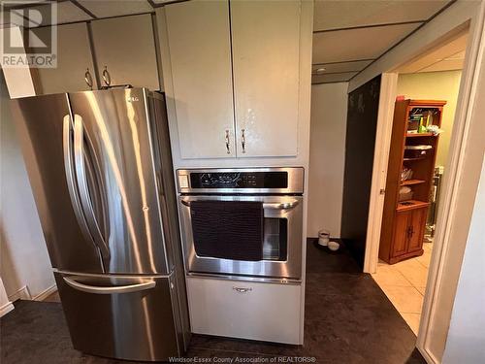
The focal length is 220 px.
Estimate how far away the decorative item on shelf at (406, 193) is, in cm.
258.0
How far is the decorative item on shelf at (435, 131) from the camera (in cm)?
234.6
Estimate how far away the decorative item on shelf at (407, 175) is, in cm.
255.3
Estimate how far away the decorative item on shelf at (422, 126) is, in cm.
240.6
